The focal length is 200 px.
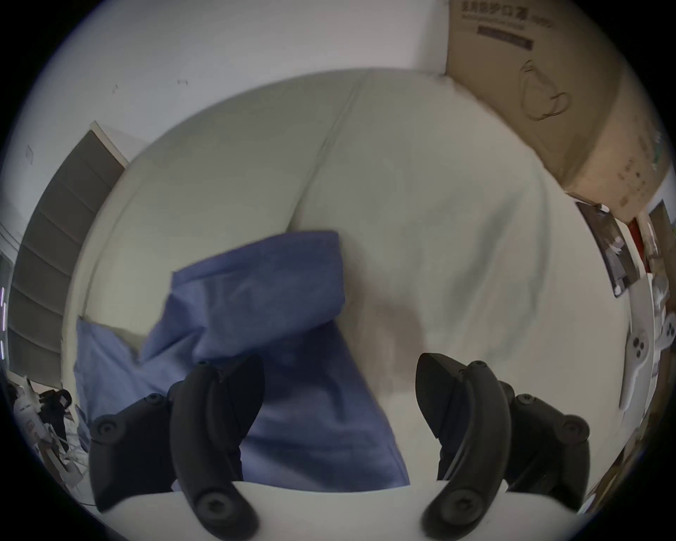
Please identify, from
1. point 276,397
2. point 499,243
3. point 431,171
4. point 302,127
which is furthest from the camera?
point 302,127

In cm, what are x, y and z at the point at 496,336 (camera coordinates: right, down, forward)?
(13.0, 5.4, 12.4)

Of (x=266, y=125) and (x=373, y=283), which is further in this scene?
(x=266, y=125)

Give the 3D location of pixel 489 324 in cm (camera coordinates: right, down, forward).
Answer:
(12.3, 4.4, 12.9)

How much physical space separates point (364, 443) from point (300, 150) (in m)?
0.32

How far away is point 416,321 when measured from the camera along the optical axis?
0.14 metres

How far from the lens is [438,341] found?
0.13 metres

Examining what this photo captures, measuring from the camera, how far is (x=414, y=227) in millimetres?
170

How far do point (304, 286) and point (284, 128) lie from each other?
0.908 feet

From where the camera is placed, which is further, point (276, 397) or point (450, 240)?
point (450, 240)

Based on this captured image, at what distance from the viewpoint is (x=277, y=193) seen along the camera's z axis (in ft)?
0.68

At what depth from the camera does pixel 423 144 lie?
0.727 feet

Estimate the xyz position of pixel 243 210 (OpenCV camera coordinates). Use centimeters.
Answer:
(-10.7, -6.8, 20.5)

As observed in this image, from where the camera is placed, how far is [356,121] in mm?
258

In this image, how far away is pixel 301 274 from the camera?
195mm

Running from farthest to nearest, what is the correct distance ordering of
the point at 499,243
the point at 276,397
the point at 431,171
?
the point at 431,171 > the point at 499,243 > the point at 276,397

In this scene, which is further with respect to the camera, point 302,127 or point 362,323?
point 302,127

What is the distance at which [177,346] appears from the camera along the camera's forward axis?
180 mm

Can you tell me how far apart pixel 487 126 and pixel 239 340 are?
1.720 ft

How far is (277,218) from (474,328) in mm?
205

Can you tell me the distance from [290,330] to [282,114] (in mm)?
389

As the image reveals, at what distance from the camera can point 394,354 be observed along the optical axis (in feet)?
0.43

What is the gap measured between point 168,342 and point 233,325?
111mm
